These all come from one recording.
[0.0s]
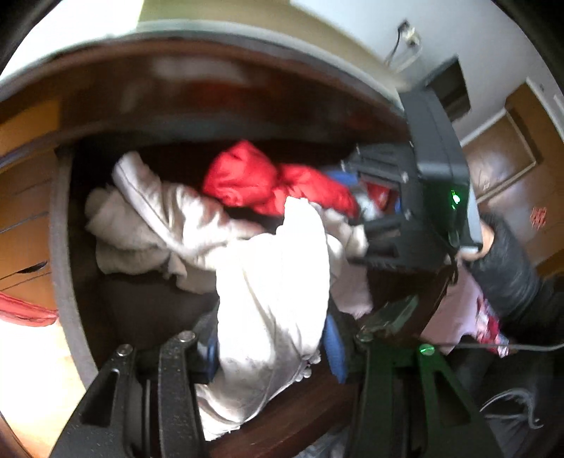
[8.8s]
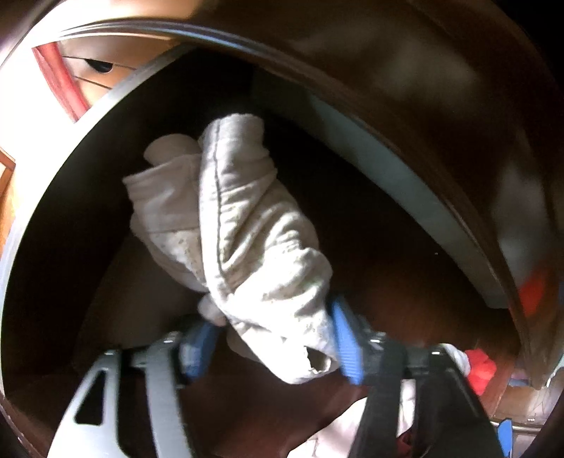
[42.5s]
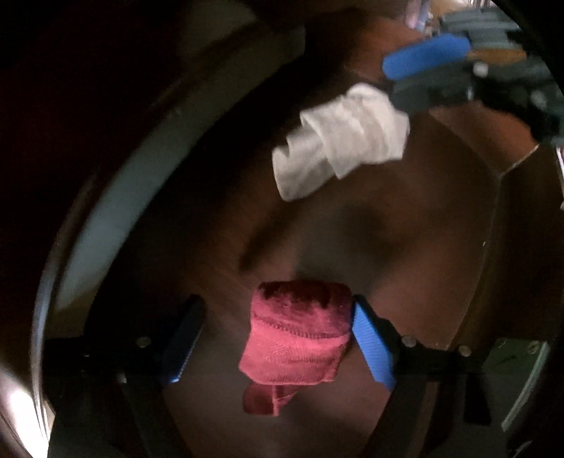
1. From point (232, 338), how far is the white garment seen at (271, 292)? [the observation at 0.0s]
2.6 cm.
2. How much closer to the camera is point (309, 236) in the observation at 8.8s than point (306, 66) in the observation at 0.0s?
2.9 cm.
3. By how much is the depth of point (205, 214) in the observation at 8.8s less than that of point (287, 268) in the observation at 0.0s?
2.1 cm.
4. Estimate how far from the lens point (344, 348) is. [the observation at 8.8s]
7.2 cm.
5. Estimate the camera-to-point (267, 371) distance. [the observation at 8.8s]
10.8 cm.
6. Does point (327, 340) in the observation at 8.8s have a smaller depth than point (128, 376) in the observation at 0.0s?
No.
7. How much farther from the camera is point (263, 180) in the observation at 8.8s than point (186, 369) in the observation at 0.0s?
2.8 cm.
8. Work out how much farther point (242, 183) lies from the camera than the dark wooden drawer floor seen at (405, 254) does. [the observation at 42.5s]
2.5 cm.
